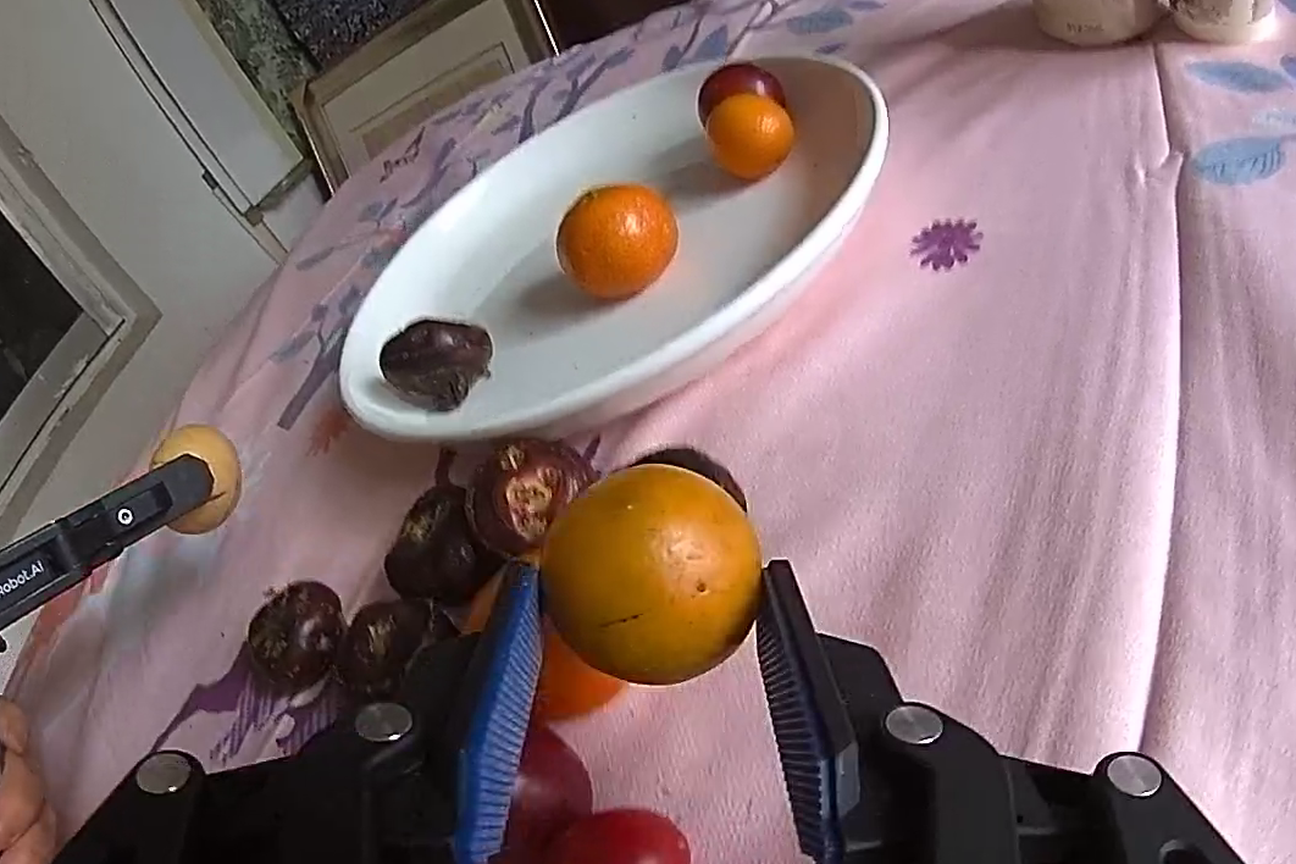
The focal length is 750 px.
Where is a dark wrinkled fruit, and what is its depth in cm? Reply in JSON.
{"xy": [433, 361], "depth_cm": 27.5}
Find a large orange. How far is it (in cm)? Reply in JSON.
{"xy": [649, 576], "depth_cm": 10.7}
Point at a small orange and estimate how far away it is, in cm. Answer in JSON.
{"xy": [616, 234], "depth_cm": 27.0}
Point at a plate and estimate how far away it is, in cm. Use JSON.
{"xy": [575, 361], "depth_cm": 28.1}
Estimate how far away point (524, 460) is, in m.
0.217
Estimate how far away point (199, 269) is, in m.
1.295
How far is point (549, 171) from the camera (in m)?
0.401
